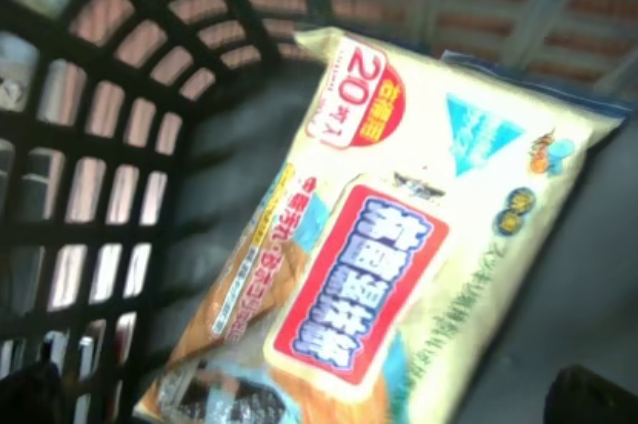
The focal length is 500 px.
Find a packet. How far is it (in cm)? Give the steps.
Pixel: (314, 383)
Opposite edges: (253, 214), (500, 321)
Apparent span = √((500 - 253)² + (321 - 214)²) = 269 px
Physical span ≈ 11.0 cm
Distance from the camera = focal length · physical span / apparent span = 500 · 11.0 / 269 = 20.4 cm
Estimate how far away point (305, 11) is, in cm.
19.2
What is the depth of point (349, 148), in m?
0.18
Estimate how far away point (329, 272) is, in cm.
19.9
